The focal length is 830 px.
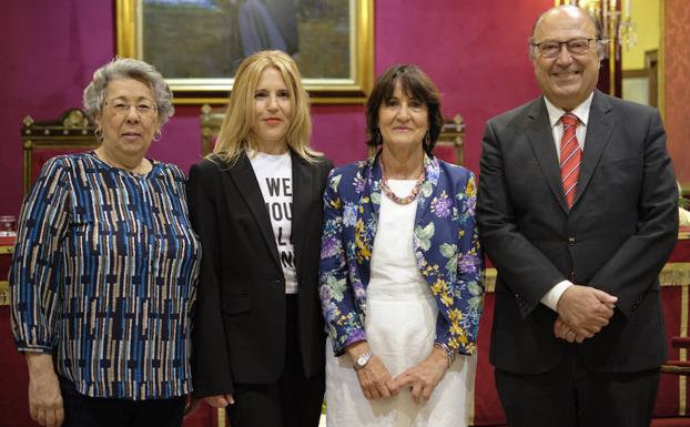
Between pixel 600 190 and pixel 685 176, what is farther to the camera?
pixel 685 176

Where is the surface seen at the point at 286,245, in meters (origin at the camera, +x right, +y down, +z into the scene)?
(-0.17, 0.09, 2.38)

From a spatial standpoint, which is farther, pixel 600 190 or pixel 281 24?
pixel 281 24

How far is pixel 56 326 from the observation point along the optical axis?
2125 millimetres

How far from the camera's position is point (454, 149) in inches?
238

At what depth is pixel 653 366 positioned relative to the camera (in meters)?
2.25

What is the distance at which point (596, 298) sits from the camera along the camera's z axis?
2.14 metres

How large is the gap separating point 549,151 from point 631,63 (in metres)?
6.02

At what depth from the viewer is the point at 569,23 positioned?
2.31 metres

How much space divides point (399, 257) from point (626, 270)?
0.60 meters

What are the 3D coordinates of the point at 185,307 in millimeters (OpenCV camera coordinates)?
(-427, 253, 2232)

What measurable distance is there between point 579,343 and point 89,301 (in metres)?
1.29

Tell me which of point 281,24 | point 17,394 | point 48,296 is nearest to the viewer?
point 48,296

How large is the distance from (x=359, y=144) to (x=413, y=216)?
3962 mm

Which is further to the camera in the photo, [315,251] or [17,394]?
[17,394]

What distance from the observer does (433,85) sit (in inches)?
94.7

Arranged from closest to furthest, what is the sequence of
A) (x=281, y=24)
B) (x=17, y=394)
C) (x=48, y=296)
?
(x=48, y=296) < (x=17, y=394) < (x=281, y=24)

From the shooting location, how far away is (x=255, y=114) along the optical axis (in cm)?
245

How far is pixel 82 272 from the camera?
2.10 meters

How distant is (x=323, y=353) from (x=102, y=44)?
425 centimetres

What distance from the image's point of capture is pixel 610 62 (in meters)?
6.55

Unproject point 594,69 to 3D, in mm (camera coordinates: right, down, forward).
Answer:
(697, -403, 2328)

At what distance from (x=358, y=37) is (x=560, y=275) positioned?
166 inches
